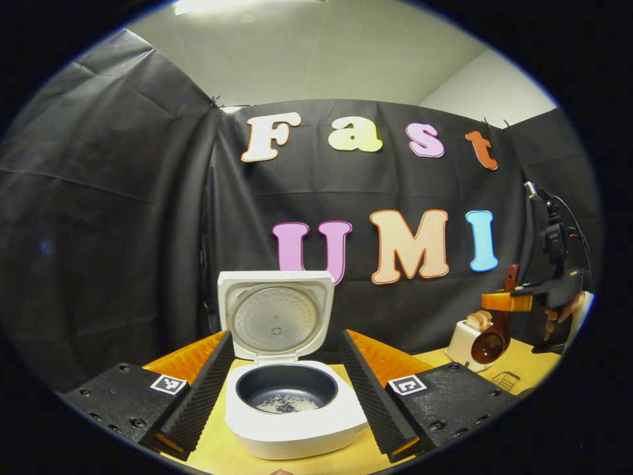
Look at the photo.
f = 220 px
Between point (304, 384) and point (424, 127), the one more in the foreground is point (304, 384).
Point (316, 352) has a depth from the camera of 29.3 in.
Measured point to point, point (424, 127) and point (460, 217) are 19.4 in apart.
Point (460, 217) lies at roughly 28.5 in from the camera.
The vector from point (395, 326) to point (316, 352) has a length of 13.3 in.
